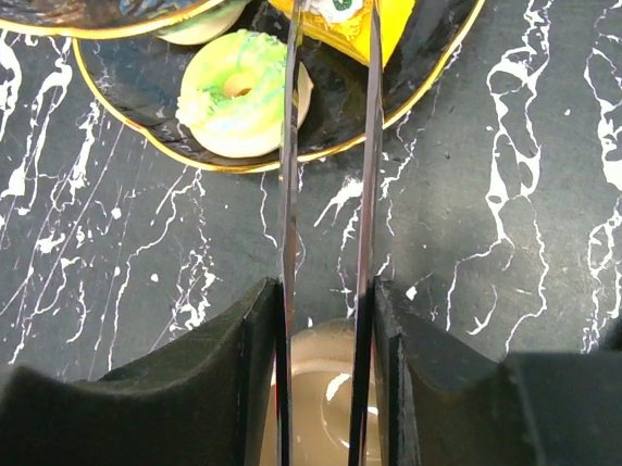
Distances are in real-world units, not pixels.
Distance between point column 614, row 344 and point column 487, row 194 please
Answer in a sentence.
The Euclidean distance from point column 614, row 344 to point column 487, row 194 measures 96 mm.

Distance between point column 269, row 116 and point column 235, row 123 please
Answer in a sentence.
The Euclidean distance from point column 269, row 116 to point column 235, row 123 measures 17 mm.

Distance between point column 336, row 41 and point column 158, row 300 please
Answer in a sentence.
The Euclidean distance from point column 336, row 41 to point column 158, row 300 measures 185 mm.

Give me the range from the camera to point column 264, row 189. Answer in a sentence.
Point column 264, row 189 appears at a camera distance of 276 mm.

